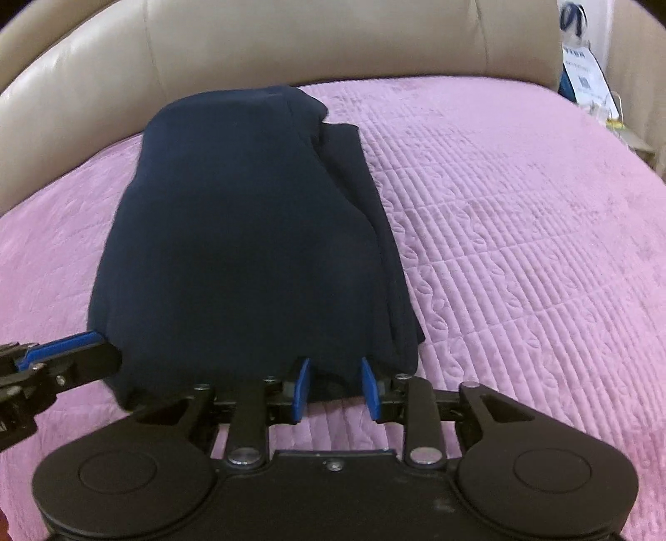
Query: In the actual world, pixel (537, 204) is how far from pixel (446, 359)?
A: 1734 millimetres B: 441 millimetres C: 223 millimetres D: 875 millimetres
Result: C
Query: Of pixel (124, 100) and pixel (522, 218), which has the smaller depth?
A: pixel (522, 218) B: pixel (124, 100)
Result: A
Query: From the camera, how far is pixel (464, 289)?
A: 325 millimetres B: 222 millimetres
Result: B
